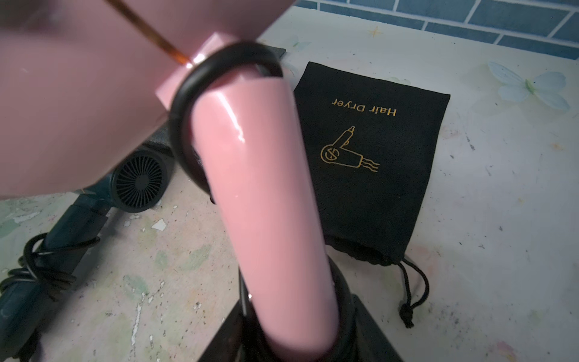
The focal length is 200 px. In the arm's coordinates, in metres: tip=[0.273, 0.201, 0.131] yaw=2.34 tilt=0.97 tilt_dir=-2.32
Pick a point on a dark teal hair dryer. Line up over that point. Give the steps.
Dark teal hair dryer: at (137, 181)
Going straight down, the gripper lands at: (301, 306)
Error right in the picture ≈ -0.180 m
Error up in the picture ≈ 0.112 m
Picture right, in the arm's axes = (cos(yaw), sin(yaw)) = (cos(2.34), sin(2.34)) = (-0.696, 0.718)
Picture up, in the arm's axes = (-sin(yaw), cos(yaw)) = (-0.718, -0.696)
Move = error right · picture right + error up · picture up = -0.180 · (-0.696, 0.718) + 0.112 · (-0.718, -0.696) = (0.045, -0.207) m
Target = tip + move = (0.273, 0.201) + (0.045, -0.207) = (0.318, -0.006) m
Distance to move = √(0.045² + (-0.207)²) = 0.212 m
Lined up to begin with (within 0.02 m)? 0.212 ≥ 0.02, so no
